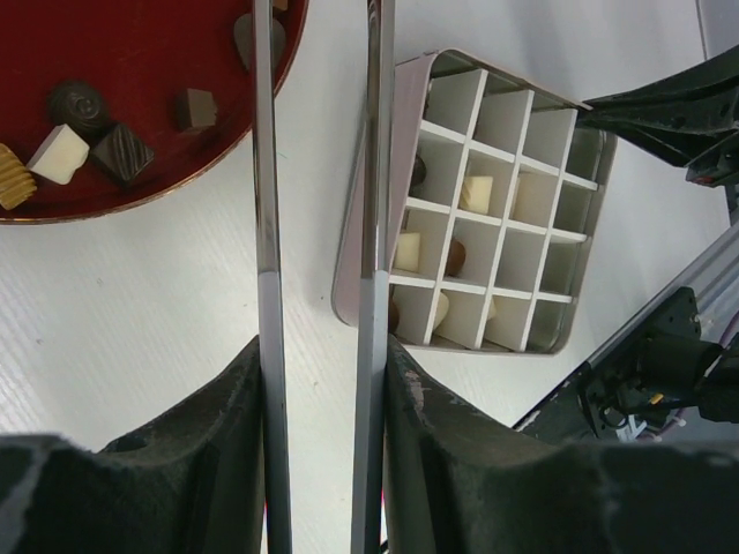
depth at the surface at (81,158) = 23.2 centimetres
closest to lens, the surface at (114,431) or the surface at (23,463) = The surface at (23,463)
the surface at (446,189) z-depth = 32.4 centimetres
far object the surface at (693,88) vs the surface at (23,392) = The surface at (693,88)
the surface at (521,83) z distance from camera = 33.4 centimetres
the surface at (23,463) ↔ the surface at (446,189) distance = 30.8 centimetres
